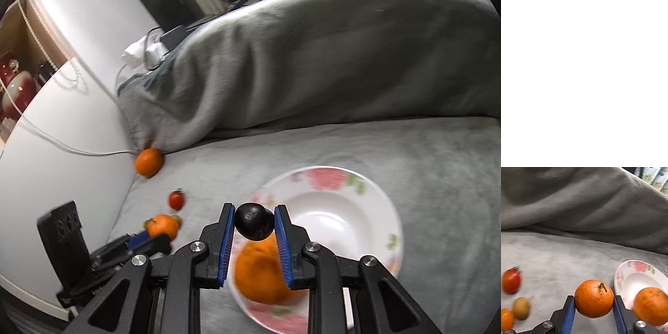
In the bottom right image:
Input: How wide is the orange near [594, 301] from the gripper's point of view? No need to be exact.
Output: approximately 0.03 m
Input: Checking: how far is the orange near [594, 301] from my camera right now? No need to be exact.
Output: approximately 0.11 m
